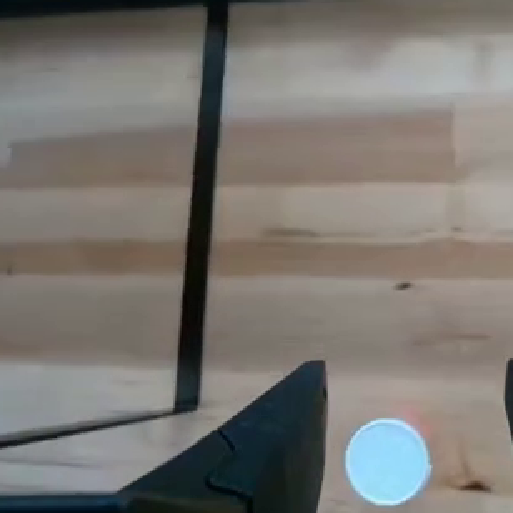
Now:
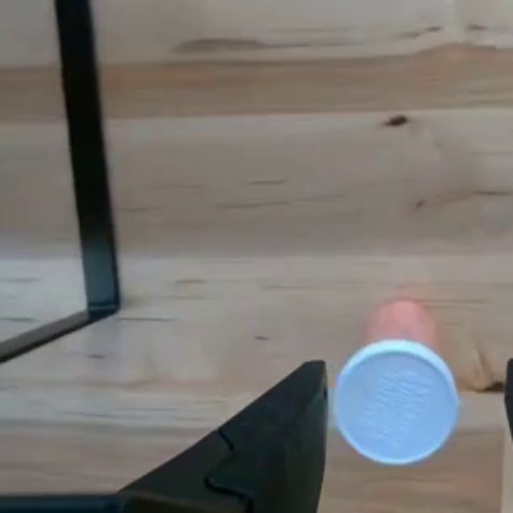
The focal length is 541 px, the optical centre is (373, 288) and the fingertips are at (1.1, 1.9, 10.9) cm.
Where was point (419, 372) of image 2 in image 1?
[405, 439]
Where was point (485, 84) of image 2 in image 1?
[463, 264]
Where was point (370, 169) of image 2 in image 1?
[384, 317]
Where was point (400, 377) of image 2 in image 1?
[392, 442]
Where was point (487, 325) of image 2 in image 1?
[463, 434]
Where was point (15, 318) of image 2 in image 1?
[120, 410]
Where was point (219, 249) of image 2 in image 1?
[274, 368]
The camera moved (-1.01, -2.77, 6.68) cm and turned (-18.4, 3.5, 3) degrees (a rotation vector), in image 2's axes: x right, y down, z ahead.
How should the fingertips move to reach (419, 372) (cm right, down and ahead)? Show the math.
Same point in image 1: (405, 439)
Lens distortion: small
With the camera's turn undone = (405, 439) rotated by (18.4, -3.5, -3) degrees = (374, 260)
Shift in y = 260 − 372 = -112 px
Pixels from centre = 260 − 288 = -28 px
Depth = (focal length × move down − pixels from centre × move ahead) ÷ shift = (541 × (-2.77) − (-28) × 6.68) ÷ (-112) = (-1498.57 − (-187.04)) ÷ (-112) = -1311.53 ÷ (-112) = 11.7 cm
Right of the camera = (x − centre x) × depth ÷ focal length = (419 − 373) × 11.7 ÷ 541 = 1.0 cm
Down from the camera = (y − centre y) × depth ÷ focal length = (372 − 288) × 11.7 ÷ 541 = 1.8 cm
From the fingertips = (right, down, depth) − fingertips = (1.0, 1.8, 11.7) − (1.1, 1.9, 10.9) = (-0.1, -0.1, 0.8) cm
Between the fingers? maybe
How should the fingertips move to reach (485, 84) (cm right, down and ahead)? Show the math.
Same point in image 1: (463, 264)
Lens distortion: small
With the camera's turn undone = (463, 264) rotated by (18.4, -3.5, -3) degrees = (428, 78)
Shift in x = 428 − 485 = -57 px
Pixels from centre = 428 − 373 = 55 px
Depth = (focal length × move right − pixels from centre × move ahead) ÷ shift = (541 × (-1.01) − 55 × 6.68) ÷ (-57) = (-546.41 − 367.4) ÷ (-57) = -913.81 ÷ (-57) = 16.0 cm
Right of the camera = (x − centre x) × depth ÷ focal length = (485 − 373) × 16.0 ÷ 541 = 3.3 cm
Down from the camera = (y − centre y) × depth ÷ focal length = (84 − 288) × 16.0 ÷ 541 = -6.0 cm
From the fingertips = (right, down, depth) − fingertips = (3.3, -6.0, 16.0) − (1.1, 1.9, 10.9) = (2.2, -7.9, 5.1) cm
Between the fingers? no
